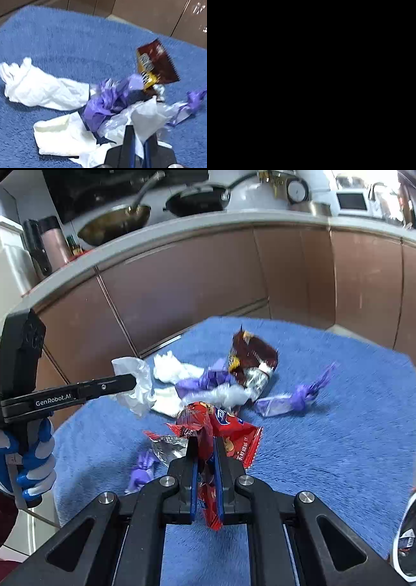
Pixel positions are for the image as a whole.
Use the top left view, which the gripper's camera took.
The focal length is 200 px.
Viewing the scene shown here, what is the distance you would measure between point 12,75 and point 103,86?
130mm

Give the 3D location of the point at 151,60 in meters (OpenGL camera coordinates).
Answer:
(0.065, 0.033, -0.263)

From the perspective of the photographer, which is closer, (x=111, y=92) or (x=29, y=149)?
(x=29, y=149)

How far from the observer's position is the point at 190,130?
290 millimetres

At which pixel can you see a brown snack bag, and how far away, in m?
[158,64], 0.261 m

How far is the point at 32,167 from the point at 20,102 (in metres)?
0.089

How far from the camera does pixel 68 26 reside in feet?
1.368

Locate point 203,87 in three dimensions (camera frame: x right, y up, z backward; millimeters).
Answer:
(206, -9, -376)

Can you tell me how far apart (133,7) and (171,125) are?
1.137 metres

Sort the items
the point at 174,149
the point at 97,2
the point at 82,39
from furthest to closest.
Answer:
the point at 97,2
the point at 82,39
the point at 174,149

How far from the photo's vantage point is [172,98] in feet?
1.098

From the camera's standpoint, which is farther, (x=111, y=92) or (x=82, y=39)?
(x=82, y=39)

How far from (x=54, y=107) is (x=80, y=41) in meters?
0.172

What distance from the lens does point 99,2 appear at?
1.062 meters

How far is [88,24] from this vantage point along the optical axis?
0.440m

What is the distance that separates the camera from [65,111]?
0.272m

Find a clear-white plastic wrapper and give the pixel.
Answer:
[148, 116]

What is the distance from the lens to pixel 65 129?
9.39 inches

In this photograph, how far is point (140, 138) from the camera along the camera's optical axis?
110mm
